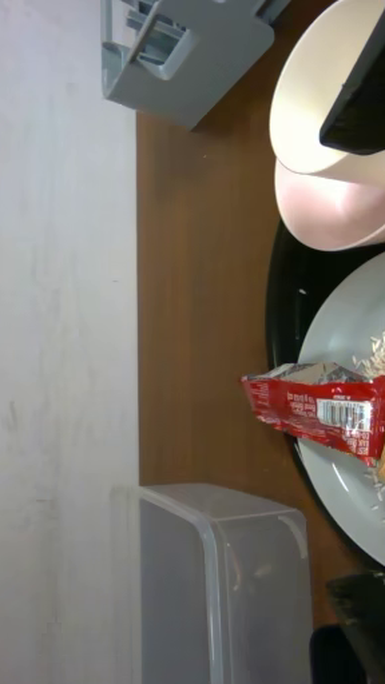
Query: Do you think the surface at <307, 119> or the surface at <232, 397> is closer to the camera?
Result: The surface at <307, 119>.
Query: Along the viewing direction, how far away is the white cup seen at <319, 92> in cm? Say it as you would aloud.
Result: Twenty-seven centimetres.
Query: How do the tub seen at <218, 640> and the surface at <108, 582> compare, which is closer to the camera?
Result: The tub seen at <218, 640>.
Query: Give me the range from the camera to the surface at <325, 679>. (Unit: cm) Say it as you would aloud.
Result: Twenty-six centimetres.
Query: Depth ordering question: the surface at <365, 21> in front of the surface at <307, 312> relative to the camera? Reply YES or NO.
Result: YES.
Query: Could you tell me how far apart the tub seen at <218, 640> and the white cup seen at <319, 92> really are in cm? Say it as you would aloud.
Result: Thirty-four centimetres.
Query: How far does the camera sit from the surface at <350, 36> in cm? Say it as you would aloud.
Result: Twenty-four centimetres.
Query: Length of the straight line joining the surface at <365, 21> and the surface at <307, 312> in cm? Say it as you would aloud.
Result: Eighteen centimetres.
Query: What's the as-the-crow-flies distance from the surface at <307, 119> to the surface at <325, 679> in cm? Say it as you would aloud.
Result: Thirty-five centimetres.
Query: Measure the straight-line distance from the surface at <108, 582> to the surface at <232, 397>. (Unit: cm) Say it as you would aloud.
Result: Thirty-five centimetres.
